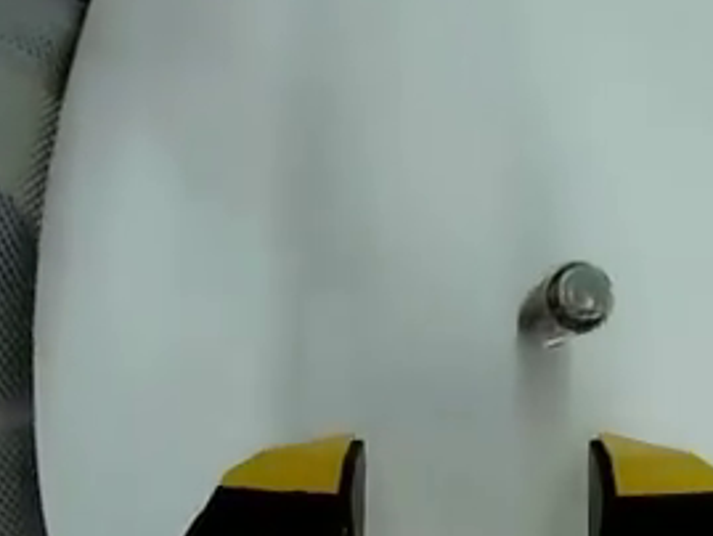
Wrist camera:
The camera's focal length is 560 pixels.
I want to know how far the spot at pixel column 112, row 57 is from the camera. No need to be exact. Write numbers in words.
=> Eight inches.
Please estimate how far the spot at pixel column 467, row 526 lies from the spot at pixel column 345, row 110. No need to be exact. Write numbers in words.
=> Six inches.
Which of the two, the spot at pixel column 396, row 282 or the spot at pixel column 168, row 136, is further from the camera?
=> The spot at pixel column 168, row 136.
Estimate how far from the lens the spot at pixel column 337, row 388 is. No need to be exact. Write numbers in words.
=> Seven inches.
